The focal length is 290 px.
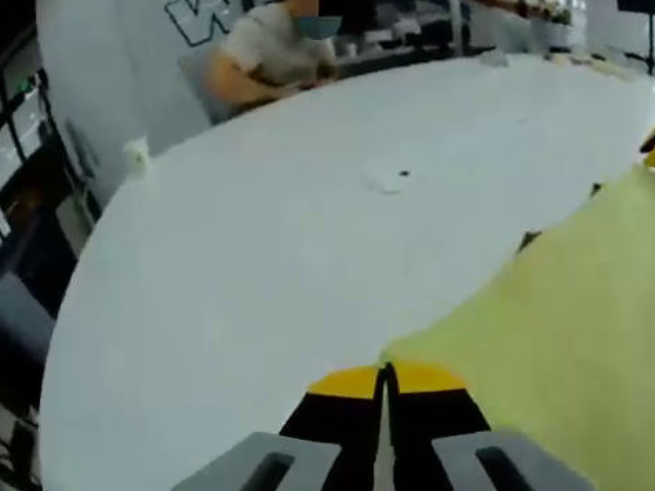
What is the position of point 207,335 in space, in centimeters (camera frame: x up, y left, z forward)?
(-6.5, 8.9, 19.6)

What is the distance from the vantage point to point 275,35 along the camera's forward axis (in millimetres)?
719

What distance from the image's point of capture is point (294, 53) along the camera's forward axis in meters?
0.785

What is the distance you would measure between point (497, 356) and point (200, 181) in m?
0.440

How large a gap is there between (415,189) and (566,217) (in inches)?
5.55

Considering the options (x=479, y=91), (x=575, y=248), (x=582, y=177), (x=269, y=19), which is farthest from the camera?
(x=269, y=19)

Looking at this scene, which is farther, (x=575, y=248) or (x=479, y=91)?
(x=479, y=91)

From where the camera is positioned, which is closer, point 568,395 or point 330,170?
point 568,395

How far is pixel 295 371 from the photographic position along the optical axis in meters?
0.160

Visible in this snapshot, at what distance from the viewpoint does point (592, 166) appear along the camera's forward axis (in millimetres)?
221

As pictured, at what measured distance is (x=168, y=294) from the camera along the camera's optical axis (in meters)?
0.241

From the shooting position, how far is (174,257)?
28.5cm

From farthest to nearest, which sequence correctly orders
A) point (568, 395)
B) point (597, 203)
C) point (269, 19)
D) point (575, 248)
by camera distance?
point (269, 19) > point (597, 203) > point (575, 248) > point (568, 395)

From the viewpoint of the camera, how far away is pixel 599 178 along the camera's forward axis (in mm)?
203

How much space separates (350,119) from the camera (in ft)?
1.529

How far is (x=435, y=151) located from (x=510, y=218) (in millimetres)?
145

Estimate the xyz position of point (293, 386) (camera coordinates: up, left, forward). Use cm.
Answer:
(-7.9, 2.2, 15.3)

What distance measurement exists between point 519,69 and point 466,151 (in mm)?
677

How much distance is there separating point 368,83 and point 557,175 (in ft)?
1.911

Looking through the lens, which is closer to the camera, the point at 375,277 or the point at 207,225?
the point at 375,277

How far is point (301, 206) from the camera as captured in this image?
28.8 centimetres

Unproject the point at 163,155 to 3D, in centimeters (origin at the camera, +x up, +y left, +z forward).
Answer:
(22.5, 43.7, 65.7)

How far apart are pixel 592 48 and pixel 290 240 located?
197.13 inches
